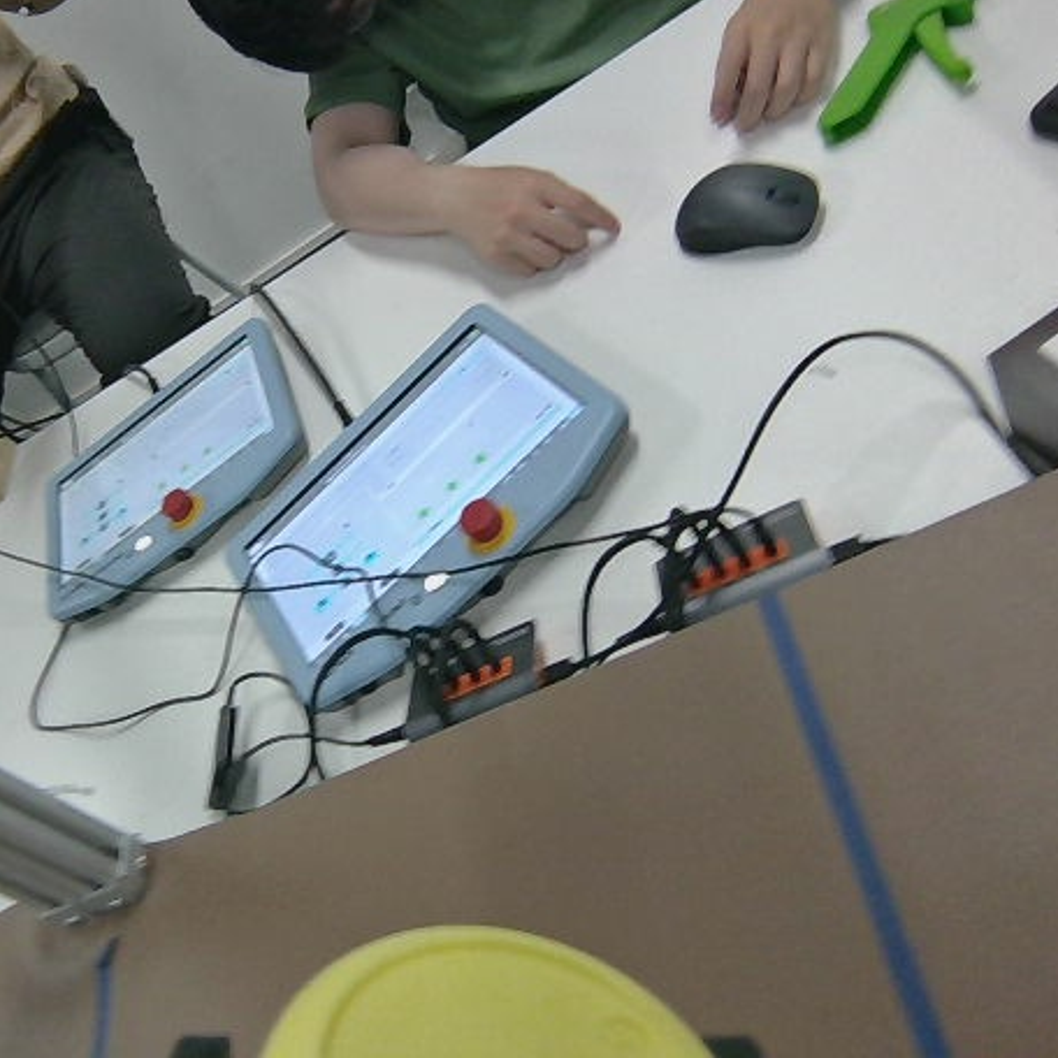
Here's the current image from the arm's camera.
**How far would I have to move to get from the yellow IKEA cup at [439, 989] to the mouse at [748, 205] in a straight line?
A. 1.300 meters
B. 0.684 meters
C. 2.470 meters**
B

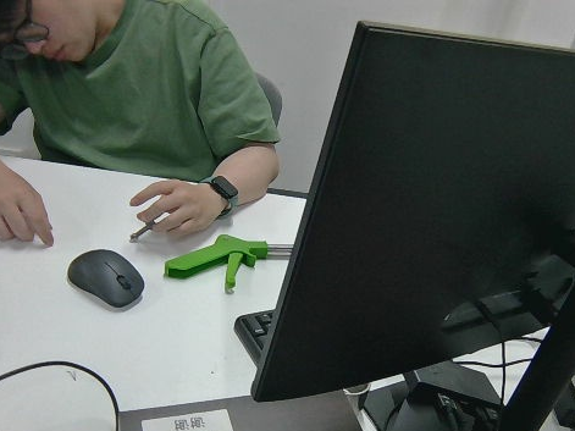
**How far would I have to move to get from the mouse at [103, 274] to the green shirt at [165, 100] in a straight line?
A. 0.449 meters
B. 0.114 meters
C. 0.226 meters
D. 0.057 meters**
A

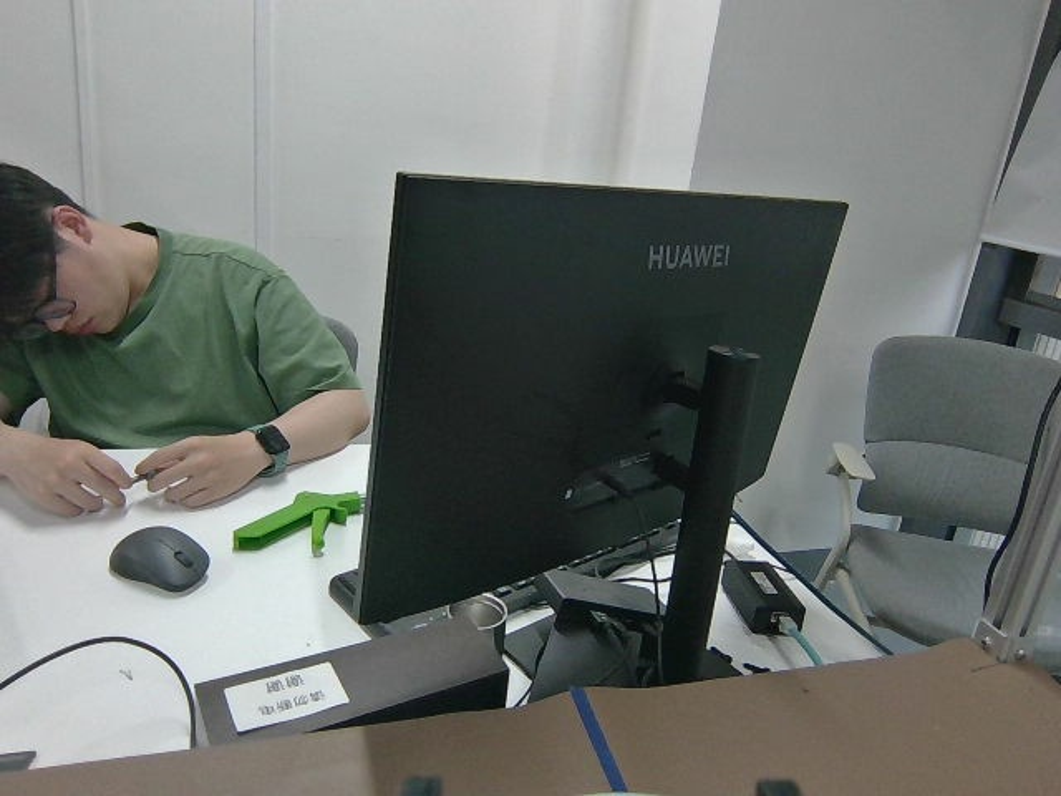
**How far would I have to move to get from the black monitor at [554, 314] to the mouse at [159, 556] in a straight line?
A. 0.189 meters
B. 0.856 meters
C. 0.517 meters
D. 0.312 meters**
C

